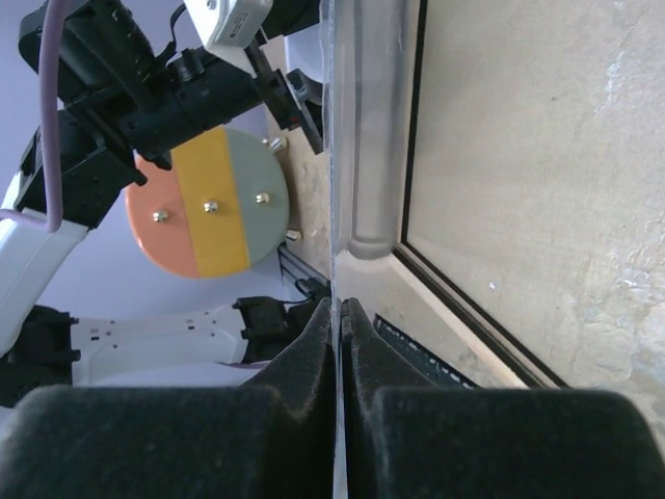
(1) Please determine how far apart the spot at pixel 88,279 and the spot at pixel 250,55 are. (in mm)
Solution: 642 mm
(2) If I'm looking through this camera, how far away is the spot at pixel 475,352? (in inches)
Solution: 14.5 in
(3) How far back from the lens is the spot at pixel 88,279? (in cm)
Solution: 79.7 cm
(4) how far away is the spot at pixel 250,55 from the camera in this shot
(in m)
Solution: 0.307 m
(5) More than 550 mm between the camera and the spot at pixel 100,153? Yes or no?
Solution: no
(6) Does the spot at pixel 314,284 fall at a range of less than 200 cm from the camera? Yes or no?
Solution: yes
